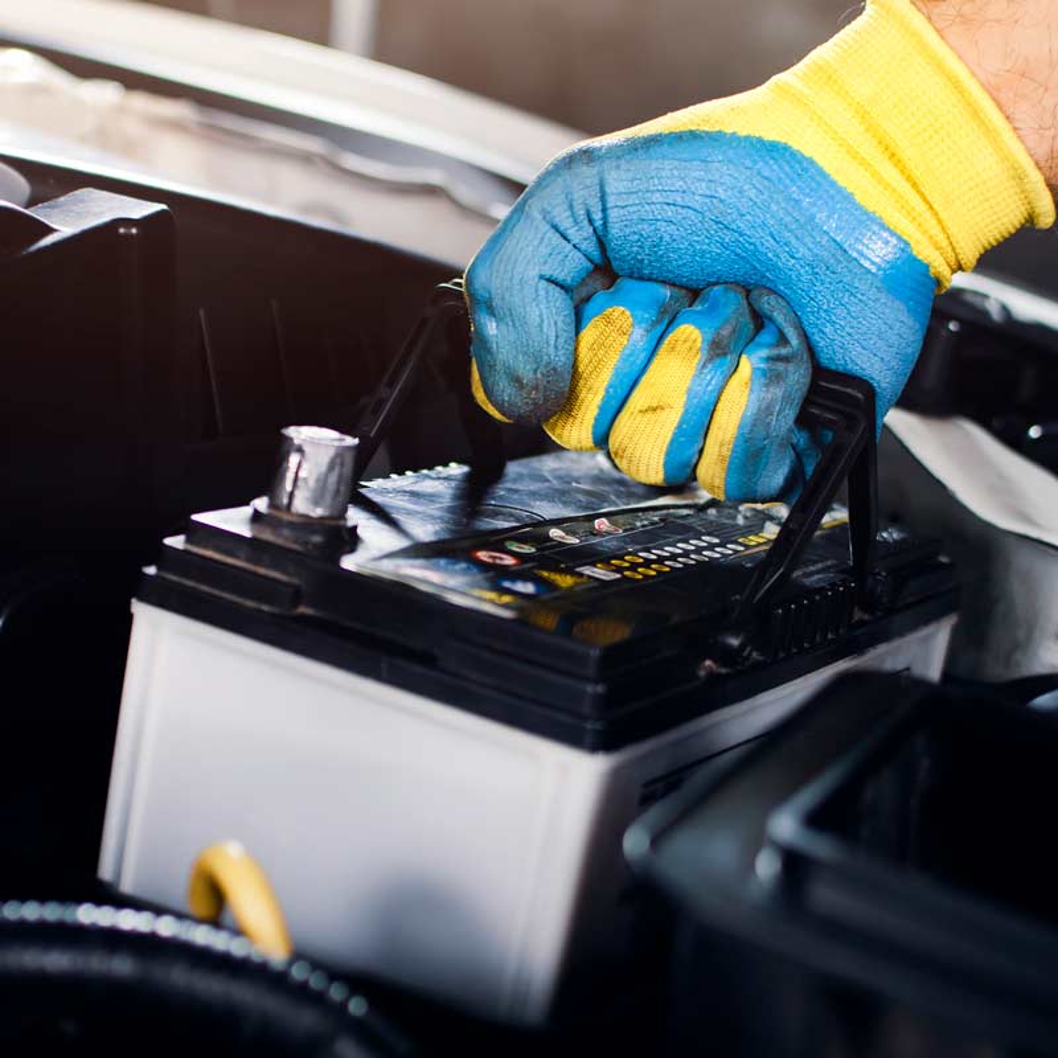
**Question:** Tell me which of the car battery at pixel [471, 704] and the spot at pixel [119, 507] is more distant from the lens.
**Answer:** The spot at pixel [119, 507].

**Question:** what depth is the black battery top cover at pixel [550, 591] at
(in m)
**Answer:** Approx. 0.484m.

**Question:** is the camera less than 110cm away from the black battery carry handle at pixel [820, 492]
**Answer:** Yes.

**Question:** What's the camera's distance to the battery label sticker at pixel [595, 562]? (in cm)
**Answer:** Approx. 51.8cm.

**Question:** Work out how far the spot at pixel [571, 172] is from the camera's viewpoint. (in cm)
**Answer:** Approx. 53.4cm.

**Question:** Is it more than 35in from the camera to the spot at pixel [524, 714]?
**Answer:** No.

